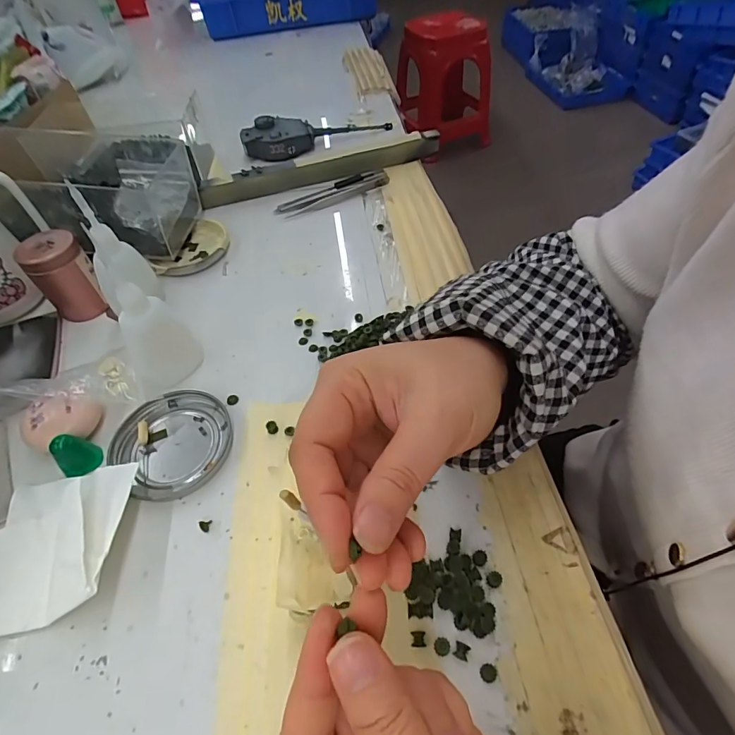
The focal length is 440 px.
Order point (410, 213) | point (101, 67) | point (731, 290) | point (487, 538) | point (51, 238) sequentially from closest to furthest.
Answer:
point (731, 290) → point (487, 538) → point (51, 238) → point (410, 213) → point (101, 67)

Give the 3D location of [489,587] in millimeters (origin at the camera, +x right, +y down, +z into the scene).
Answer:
(65, 117, 234)

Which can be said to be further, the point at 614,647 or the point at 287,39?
the point at 287,39

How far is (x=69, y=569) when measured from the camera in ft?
0.751

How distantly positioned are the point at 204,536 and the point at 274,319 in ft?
0.584

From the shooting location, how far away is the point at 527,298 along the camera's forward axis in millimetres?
257

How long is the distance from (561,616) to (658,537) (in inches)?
2.58

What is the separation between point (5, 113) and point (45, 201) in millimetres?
193

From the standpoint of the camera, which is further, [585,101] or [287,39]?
[585,101]

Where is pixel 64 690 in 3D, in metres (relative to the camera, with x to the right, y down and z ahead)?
(-0.150, 0.160, 0.217)

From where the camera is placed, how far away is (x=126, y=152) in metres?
0.422

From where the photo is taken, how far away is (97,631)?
0.764 feet

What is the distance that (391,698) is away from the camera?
0.439ft

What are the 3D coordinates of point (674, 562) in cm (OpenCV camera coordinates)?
(15.1, 9.6, 21.6)

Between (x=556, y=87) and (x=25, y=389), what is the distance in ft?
9.372

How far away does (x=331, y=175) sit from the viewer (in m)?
0.499

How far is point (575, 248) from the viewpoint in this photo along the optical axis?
1.085 ft

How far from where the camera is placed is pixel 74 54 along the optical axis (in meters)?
0.723

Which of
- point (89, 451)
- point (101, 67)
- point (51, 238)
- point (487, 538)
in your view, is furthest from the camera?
point (101, 67)

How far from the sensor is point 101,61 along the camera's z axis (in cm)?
74.1

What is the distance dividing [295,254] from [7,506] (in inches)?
11.51

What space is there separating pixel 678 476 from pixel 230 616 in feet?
0.791

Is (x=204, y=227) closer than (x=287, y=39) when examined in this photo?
Yes
